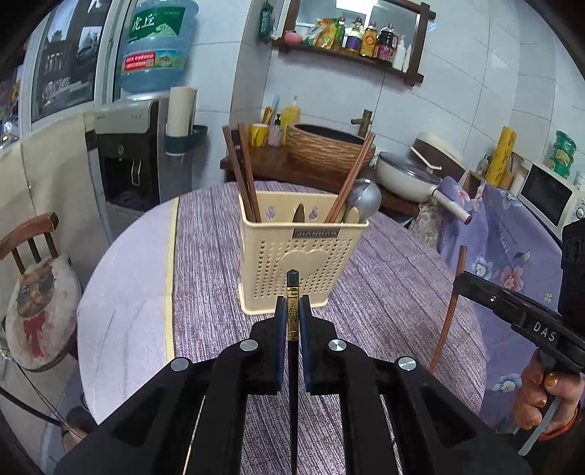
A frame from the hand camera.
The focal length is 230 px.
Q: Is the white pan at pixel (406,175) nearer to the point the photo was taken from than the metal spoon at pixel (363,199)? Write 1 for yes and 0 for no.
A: 0
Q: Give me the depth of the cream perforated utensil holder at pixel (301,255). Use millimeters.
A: 248 millimeters.
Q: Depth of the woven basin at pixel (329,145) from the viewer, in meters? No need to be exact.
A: 0.72 meters.
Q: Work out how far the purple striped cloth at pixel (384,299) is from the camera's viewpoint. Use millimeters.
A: 368 millimeters.
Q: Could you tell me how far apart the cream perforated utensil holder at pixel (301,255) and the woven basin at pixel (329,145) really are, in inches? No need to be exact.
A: 24 inches.
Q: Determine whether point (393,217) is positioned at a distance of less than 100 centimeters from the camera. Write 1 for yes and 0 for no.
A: 1
